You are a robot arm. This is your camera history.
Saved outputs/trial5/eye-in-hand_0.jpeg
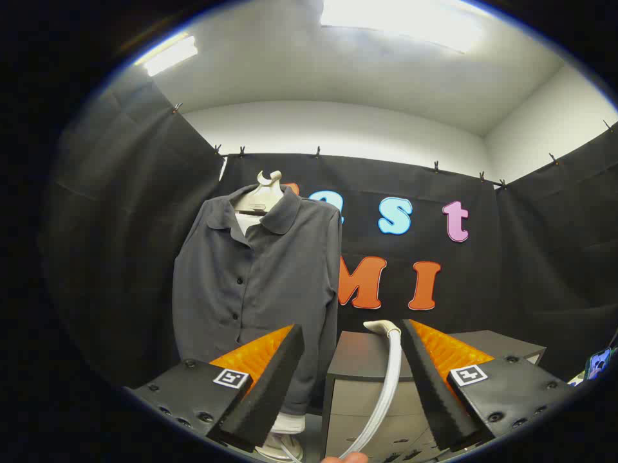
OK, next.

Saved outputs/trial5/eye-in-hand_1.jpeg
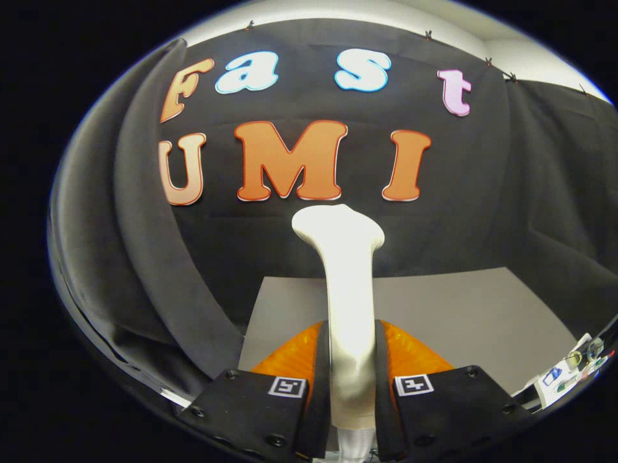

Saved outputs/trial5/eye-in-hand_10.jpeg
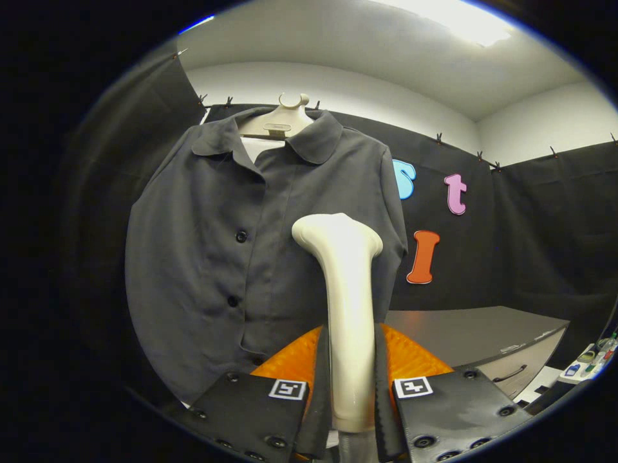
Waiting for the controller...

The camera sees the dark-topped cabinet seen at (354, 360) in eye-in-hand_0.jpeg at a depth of 15.3 in.
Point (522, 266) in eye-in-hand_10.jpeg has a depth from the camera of 30.5 in.
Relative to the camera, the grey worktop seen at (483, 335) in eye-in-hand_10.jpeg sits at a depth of 11.1 in.
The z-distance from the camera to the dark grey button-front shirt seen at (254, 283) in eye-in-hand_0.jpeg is 18.7 in.
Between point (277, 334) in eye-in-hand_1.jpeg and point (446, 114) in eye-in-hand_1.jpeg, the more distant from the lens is point (446, 114) in eye-in-hand_1.jpeg.
